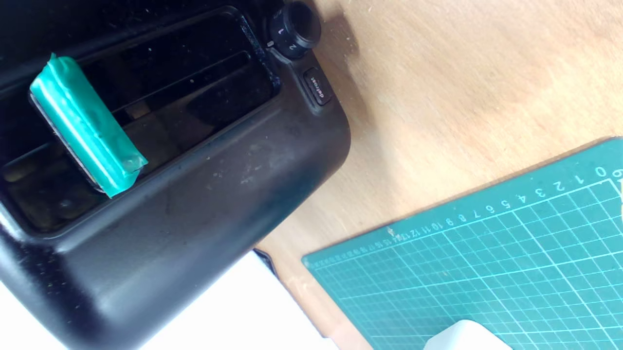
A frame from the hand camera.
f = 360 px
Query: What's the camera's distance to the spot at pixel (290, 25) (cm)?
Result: 22.1
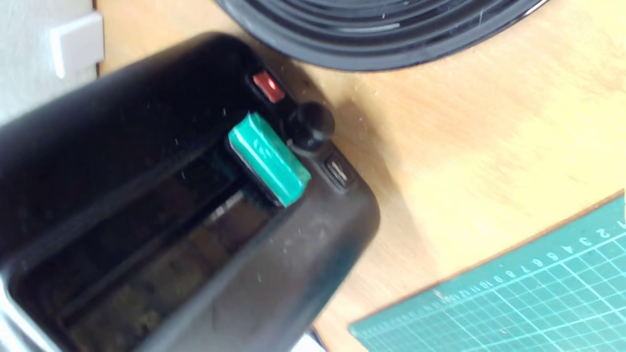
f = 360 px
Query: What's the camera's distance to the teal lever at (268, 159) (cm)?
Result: 20.5
